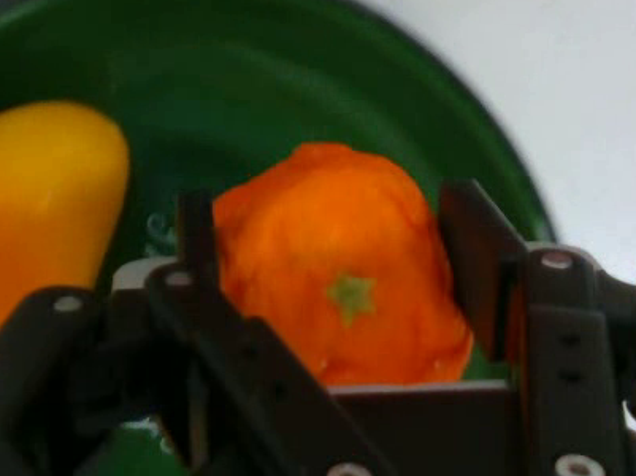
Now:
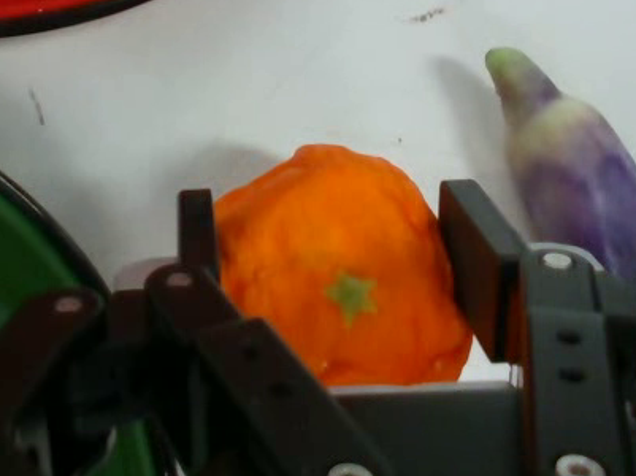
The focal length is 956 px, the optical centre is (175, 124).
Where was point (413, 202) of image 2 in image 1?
moved
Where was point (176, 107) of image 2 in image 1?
out of view
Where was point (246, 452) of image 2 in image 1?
on the gripper
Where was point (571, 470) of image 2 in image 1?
on the gripper
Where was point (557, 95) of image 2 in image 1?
out of view
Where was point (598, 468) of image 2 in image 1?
on the gripper
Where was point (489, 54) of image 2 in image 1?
out of view
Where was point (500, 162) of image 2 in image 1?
out of view
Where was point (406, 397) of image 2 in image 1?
on the gripper
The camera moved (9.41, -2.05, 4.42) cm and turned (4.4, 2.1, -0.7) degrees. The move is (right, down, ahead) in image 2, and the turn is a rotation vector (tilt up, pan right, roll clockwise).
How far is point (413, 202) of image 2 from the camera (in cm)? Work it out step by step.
Same point in image 1: it moved, so can't triangulate
Depth ≈ 19.0 cm
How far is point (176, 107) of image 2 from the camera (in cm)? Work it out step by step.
Same point in image 1: out of view, so can't triangulate
Depth ≈ 26.8 cm
